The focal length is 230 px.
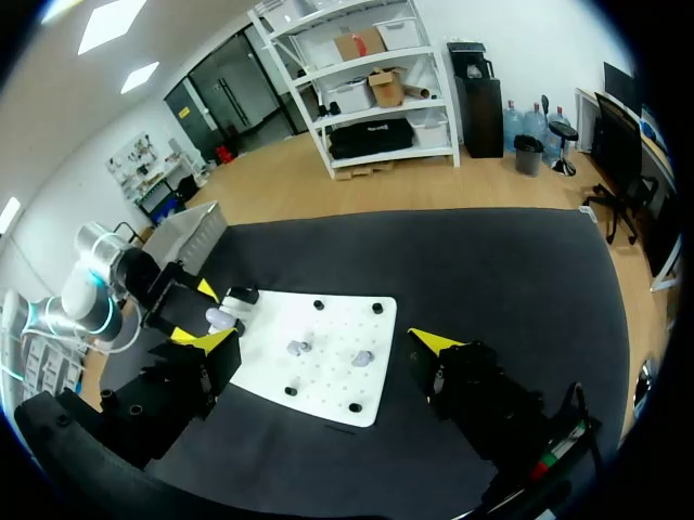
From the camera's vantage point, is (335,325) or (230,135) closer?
(335,325)

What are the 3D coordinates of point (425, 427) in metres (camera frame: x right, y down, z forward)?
(0.093, 0.175, 0.166)

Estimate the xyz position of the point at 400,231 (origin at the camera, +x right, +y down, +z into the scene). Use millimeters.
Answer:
(108, -35, 352)

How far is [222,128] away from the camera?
3.436 m

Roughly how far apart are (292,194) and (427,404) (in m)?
2.142

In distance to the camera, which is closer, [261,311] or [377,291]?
[377,291]

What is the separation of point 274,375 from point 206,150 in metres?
4.826

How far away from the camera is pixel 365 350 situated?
0.778 feet

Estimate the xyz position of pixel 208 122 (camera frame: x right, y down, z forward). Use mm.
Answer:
(-2289, -2418, 3309)

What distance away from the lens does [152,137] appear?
2.831 meters

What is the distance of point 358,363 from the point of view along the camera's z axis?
23.4 cm

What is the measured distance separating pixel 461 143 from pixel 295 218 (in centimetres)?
169.5

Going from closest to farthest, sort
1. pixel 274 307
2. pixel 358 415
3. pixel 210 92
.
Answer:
1. pixel 358 415
2. pixel 274 307
3. pixel 210 92

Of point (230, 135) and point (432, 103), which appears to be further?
point (230, 135)

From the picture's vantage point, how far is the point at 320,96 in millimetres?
1727

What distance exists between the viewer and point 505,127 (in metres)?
1.292

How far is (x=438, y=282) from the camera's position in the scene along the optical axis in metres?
0.271

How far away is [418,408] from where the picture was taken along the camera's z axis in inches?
7.20

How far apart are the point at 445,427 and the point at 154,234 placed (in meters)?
0.893

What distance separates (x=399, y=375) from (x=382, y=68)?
1951 millimetres

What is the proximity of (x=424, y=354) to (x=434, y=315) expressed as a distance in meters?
0.185

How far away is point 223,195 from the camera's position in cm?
291.9

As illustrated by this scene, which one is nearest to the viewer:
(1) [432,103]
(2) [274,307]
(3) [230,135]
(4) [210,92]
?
(2) [274,307]
